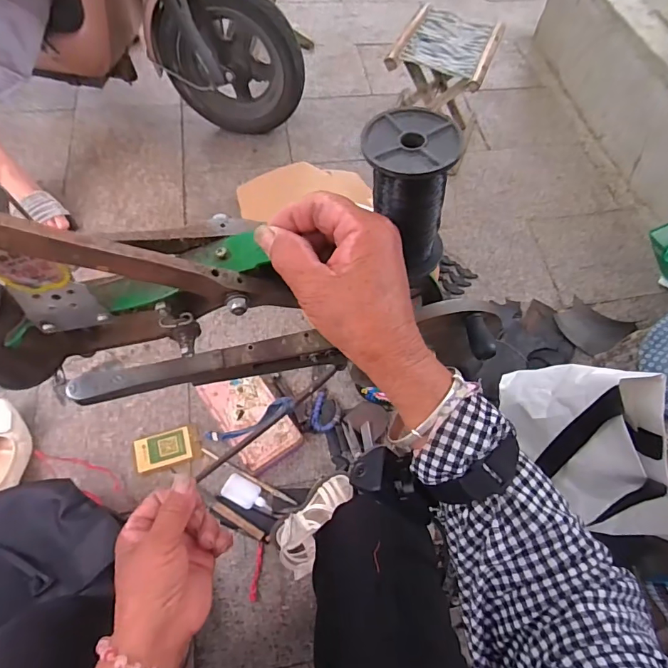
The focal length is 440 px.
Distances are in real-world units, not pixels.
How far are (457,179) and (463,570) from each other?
1114 millimetres

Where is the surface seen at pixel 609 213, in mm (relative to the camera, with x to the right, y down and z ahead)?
(680, -289, 1052)

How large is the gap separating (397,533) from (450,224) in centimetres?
89.1

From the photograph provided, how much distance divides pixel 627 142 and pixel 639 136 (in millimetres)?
34

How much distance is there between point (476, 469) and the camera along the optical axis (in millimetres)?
250

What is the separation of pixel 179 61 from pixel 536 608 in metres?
1.27

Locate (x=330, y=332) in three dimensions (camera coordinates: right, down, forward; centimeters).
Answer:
(0.0, 0.1, 25.1)

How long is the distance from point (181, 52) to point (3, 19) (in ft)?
1.06

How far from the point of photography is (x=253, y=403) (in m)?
0.85

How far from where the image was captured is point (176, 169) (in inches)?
47.02

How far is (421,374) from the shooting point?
251mm

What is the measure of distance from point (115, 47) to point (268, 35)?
1.159 feet

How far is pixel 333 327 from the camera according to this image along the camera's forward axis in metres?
0.25

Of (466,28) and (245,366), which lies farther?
(466,28)

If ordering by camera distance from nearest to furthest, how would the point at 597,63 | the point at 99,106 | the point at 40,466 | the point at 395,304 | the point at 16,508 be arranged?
the point at 395,304 < the point at 16,508 < the point at 40,466 < the point at 597,63 < the point at 99,106

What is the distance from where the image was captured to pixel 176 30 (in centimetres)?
106.5

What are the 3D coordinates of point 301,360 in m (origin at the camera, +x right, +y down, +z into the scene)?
(-0.031, 0.032, 0.465)

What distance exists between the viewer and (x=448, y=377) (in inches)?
10.35

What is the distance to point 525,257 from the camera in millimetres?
1012

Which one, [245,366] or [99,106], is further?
[99,106]

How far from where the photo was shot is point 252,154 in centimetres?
122.0

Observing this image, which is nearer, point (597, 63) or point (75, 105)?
point (597, 63)

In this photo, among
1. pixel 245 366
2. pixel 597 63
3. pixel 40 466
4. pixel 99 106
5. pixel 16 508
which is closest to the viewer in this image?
pixel 245 366
